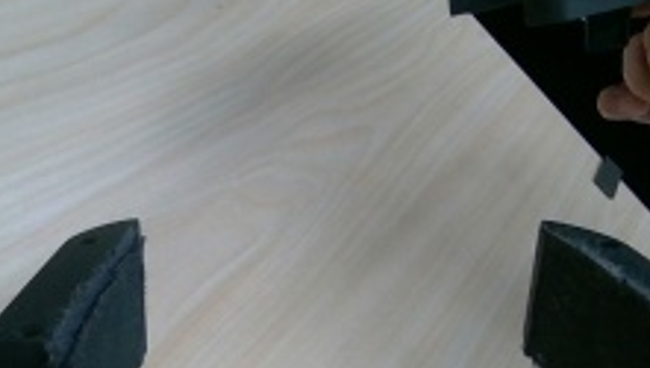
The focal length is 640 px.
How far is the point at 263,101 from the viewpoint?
1.184 feet

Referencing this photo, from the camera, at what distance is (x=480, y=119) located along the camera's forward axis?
48.1cm

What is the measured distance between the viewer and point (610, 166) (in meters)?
0.552

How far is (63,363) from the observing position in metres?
0.066

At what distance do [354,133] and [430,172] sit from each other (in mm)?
59

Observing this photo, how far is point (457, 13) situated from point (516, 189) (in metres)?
0.227

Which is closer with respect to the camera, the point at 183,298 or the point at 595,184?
the point at 183,298

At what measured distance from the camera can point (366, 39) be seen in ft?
1.482

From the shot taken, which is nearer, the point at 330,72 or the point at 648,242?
the point at 330,72

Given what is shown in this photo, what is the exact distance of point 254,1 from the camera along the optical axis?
0.404m

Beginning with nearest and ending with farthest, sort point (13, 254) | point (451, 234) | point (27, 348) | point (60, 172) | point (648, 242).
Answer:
point (27, 348), point (13, 254), point (60, 172), point (451, 234), point (648, 242)

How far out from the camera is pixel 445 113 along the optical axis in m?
0.460

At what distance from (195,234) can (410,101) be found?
20.8 centimetres

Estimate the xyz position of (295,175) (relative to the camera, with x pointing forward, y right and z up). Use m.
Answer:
(0.345, -0.016, 0.004)

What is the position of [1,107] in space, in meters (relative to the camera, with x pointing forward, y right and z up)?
(0.268, -0.140, 0.033)

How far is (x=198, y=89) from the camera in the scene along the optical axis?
33.8 cm

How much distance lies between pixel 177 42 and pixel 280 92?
2.56 inches

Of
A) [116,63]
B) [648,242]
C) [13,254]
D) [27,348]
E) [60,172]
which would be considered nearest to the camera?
[27,348]

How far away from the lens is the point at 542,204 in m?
0.468

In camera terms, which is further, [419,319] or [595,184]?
[595,184]

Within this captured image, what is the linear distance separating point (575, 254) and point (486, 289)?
308mm

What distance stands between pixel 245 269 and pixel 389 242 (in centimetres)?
9.7

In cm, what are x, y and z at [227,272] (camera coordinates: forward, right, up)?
(28.9, -4.5, -4.1)
